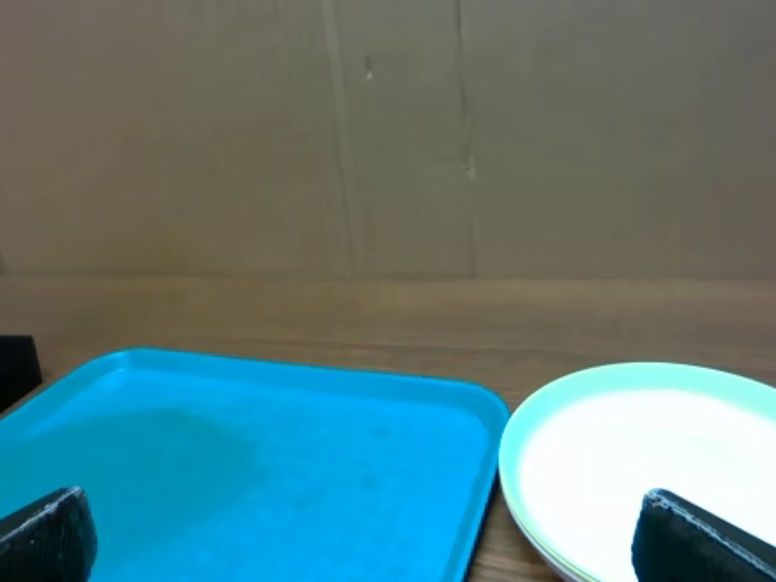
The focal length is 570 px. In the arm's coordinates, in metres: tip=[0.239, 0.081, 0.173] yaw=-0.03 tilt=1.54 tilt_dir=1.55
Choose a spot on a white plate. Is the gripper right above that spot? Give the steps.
White plate: pixel (632, 427)
Going straight down, the gripper lands: below the image
Gap right in the image ≈ 0.145 m
Gap up in the image ≈ 0.221 m
Image right, in the arm's axes = (cos(yaw), sin(yaw)) = (cos(-0.03), sin(-0.03)) = (1.000, -0.030)
Image up, in the arm's axes = (-sin(yaw), cos(yaw)) = (0.030, 1.000)
Move = gap right × image right + gap up × image up = 0.145 × (1.000, -0.030) + 0.221 × (0.030, 1.000) = (0.152, 0.217) m
Goal = tip + move = (0.239, 0.081) + (0.152, 0.217) = (0.391, 0.298) m
Length of the move = √(0.152² + 0.217²) = 0.265 m
Lined up (within 0.02 m)? 0.265 ≥ 0.02, so no
